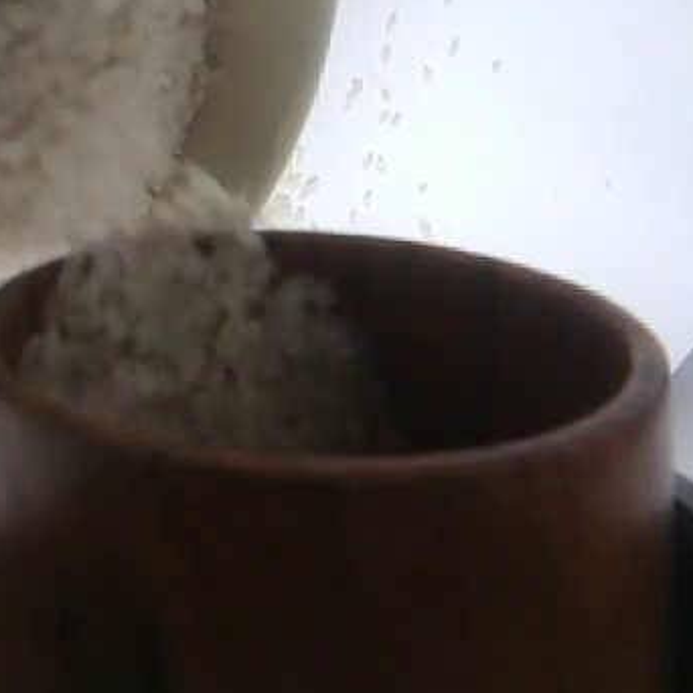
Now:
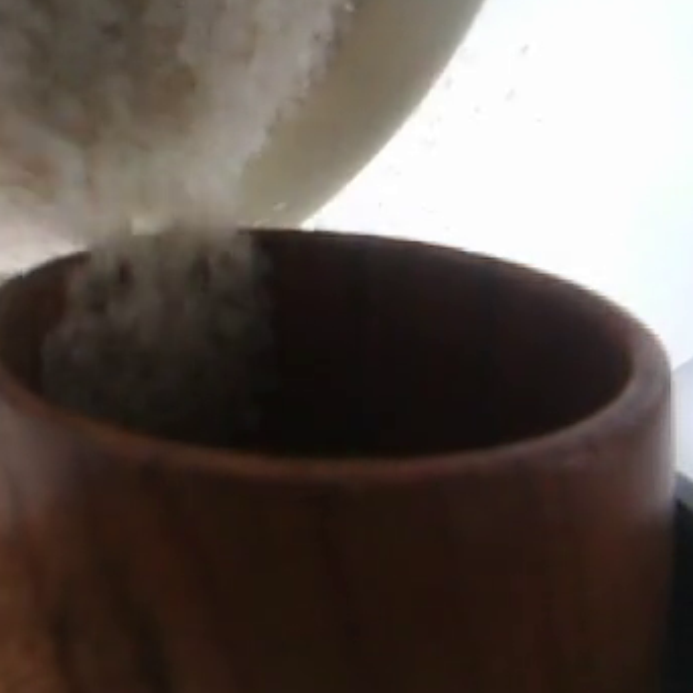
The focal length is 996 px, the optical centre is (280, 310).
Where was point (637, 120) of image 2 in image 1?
[600, 32]
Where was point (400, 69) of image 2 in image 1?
[297, 34]
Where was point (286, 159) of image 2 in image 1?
[224, 157]
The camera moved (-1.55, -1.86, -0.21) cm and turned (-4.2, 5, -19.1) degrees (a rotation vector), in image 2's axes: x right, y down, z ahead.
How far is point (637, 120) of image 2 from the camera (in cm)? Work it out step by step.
Match in image 1: (600, 32)
Lens distortion: small
With the camera's turn undone = (600, 32) rotated by (4.2, -5, 19.1) degrees = (597, 68)
Parallax in y = 68 - 120 = -52 px
Pixels from centre = 68 - 310 = -242 px
Depth = (focal length * move down - pixels from centre * move ahead) / parallax = (996 * (-1.86) - (-242) * (-0.21)) / (-52) = (-1852.56 - 50.82) / (-52) = -1903.38 / (-52) = 36.6 cm
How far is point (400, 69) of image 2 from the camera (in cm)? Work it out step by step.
Match in image 1: (297, 34)
Lens distortion: small
With the camera's turn undone = (297, 34) rotated by (4.2, -5, 19.1) degrees = (315, -38)
Parallax in y = -38 - 69 = -107 px
Pixels from centre = -38 - 310 = -348 px
Depth = (focal length * move down - pixels from centre * move ahead) / parallax = (996 * (-1.86) - (-348) * (-0.21)) / (-107) = (-1852.56 - 73.08) / (-107) = -1925.64 / (-107) = 18.0 cm
